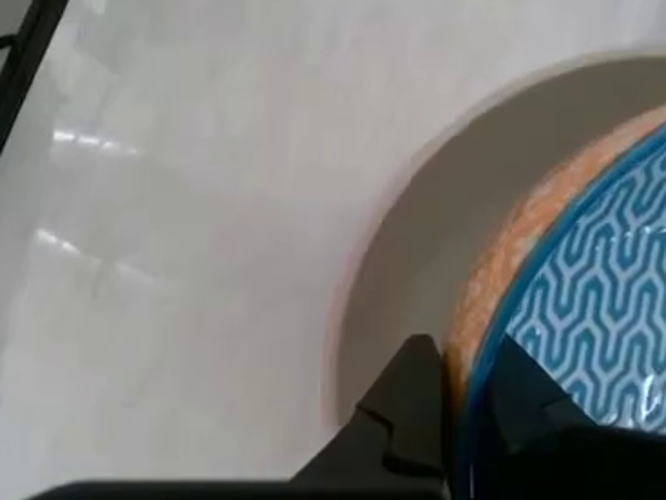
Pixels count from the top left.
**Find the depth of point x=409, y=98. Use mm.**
roughly 281 mm

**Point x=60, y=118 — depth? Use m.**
roughly 0.316 m

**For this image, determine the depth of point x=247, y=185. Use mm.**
roughly 290 mm

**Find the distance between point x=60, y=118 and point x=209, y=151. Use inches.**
roughly 3.4 in

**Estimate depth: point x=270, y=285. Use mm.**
roughly 279 mm

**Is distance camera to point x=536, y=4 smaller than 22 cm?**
nope

